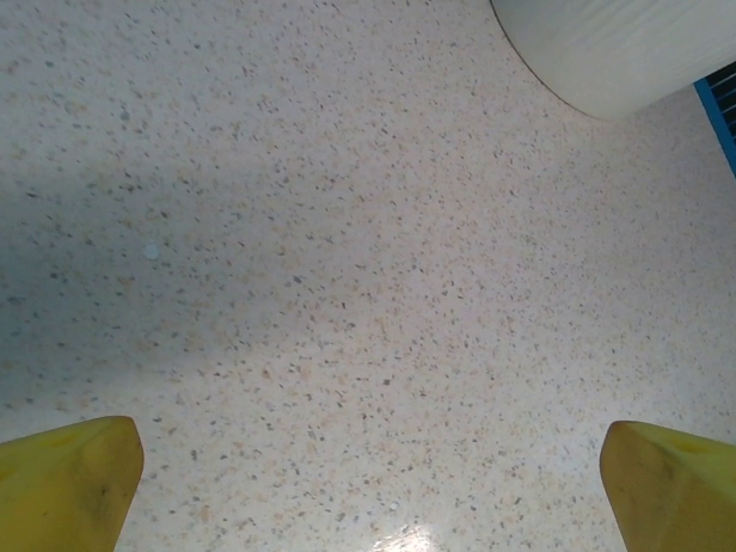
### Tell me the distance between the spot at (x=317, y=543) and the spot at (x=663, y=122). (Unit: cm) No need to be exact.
approximately 54 cm

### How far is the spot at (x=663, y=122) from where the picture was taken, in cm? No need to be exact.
approximately 50 cm

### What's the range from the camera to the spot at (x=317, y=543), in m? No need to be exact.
approximately 0.22 m

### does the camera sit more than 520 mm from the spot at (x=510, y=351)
no

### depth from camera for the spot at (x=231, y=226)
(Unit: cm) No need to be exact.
approximately 24 cm

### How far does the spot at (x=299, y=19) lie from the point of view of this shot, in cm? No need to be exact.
approximately 30 cm

